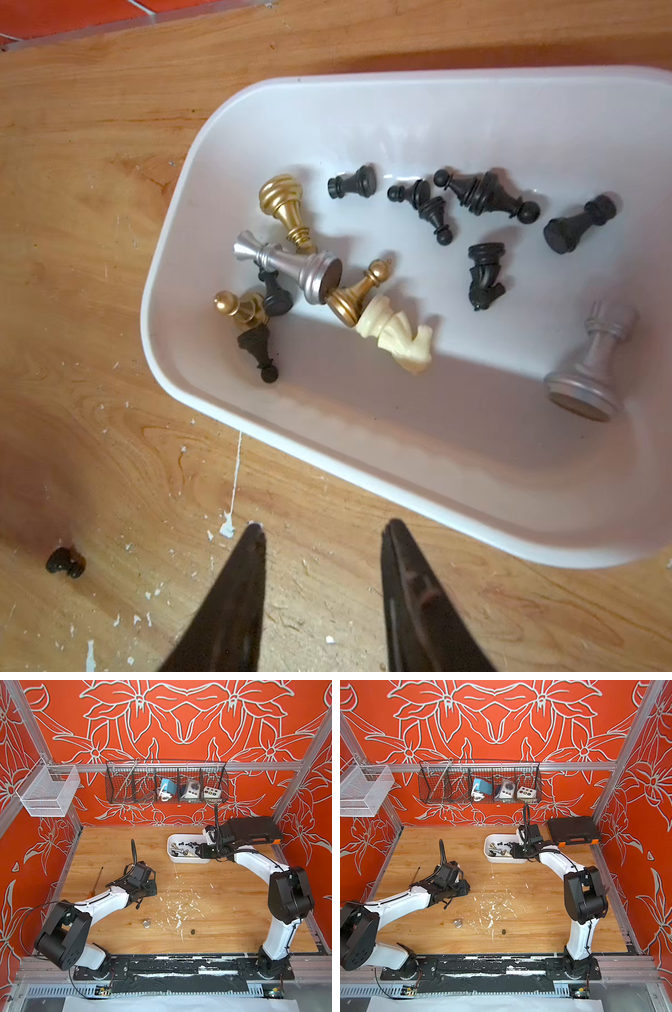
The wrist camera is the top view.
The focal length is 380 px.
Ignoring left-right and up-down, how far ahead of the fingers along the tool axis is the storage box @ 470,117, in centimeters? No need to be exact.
13 cm

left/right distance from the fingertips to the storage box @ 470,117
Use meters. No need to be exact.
0.06 m to the right

